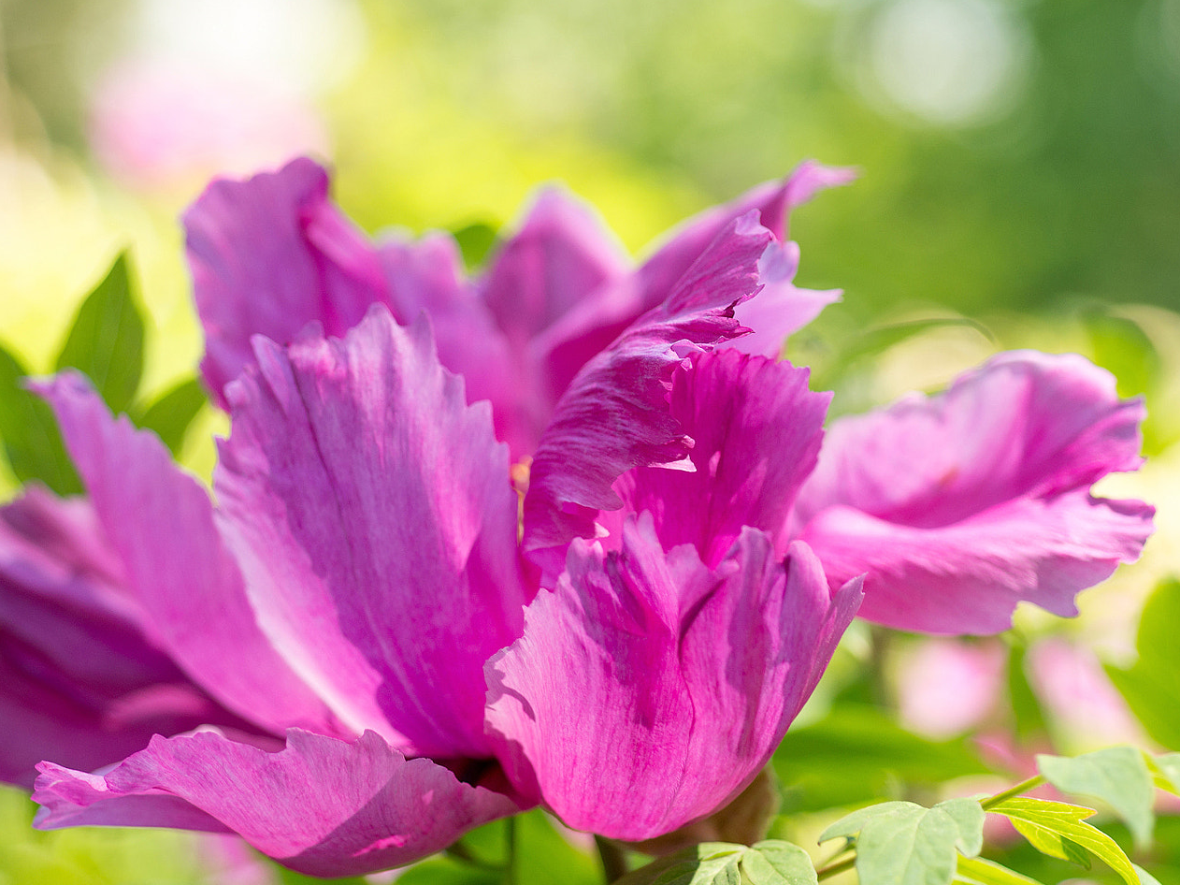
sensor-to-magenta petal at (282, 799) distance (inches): 10
